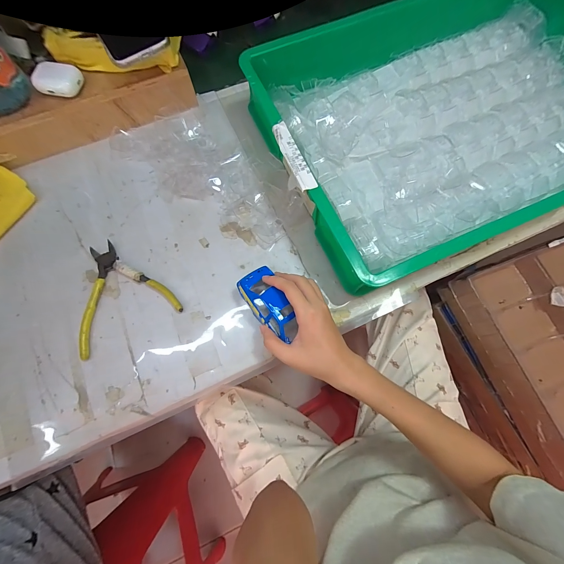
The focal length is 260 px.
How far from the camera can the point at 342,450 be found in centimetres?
47.7

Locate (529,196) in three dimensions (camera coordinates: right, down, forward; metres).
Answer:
(0.360, -0.124, 0.378)

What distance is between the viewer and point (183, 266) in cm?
36.4

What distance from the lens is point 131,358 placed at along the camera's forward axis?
0.329 meters

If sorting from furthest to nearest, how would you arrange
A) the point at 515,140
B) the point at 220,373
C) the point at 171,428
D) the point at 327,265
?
1. the point at 171,428
2. the point at 515,140
3. the point at 327,265
4. the point at 220,373

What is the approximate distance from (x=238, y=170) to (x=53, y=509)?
619 mm

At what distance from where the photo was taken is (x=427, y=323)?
0.546 metres

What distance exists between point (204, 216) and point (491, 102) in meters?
0.493

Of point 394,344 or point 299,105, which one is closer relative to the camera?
point 299,105

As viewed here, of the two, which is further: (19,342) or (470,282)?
(470,282)

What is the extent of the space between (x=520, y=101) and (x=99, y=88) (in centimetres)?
64.0

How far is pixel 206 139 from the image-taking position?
0.409 m

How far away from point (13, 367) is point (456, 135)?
69.4 cm

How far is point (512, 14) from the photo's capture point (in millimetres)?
448

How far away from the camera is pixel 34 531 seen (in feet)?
1.286

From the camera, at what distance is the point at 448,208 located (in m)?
0.363

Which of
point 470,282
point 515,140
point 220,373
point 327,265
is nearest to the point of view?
point 220,373

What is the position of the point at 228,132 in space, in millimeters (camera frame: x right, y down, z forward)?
(-86, -241, 420)

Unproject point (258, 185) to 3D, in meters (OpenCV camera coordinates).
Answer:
(-0.036, -0.145, 0.393)

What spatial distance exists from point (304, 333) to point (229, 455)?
35.4cm

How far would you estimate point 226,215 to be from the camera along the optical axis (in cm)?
38.6

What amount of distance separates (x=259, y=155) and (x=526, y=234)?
0.417m
